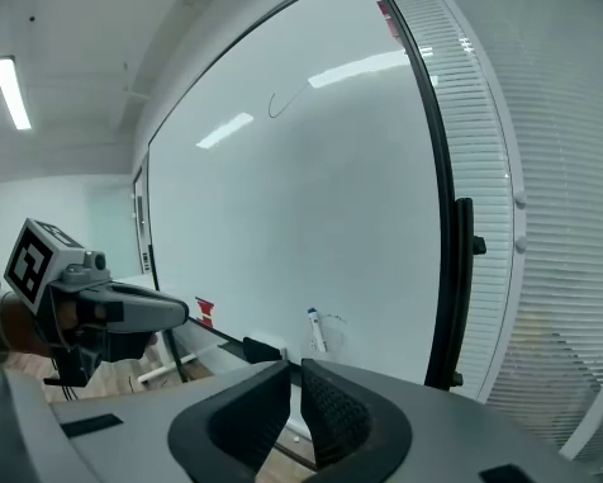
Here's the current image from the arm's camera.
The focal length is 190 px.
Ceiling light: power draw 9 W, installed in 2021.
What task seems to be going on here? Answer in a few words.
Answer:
Working at a whiteboard with grippers
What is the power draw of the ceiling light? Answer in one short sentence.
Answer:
The ceiling light's power draw is 9 W.
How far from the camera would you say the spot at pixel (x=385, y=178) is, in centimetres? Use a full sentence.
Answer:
From the viewpoint of this photo, the spot at pixel (x=385, y=178) is 26 centimeters away.
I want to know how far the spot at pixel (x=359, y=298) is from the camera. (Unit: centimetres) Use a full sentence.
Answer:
The camera is separated from the spot at pixel (x=359, y=298) by 29 centimeters.
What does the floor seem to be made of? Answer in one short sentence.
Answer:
The floor seems to be made of wood or a wood-look material.
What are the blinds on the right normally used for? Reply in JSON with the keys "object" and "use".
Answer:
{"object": "blinds", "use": "blocking light and giving privacy"}
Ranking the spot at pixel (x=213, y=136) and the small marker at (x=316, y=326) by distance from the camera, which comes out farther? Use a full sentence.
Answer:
Checking the spot at pixel (x=213, y=136) against the small marker at (x=316, y=326), the farther from the camera turns out to be the spot at pixel (x=213, y=136).
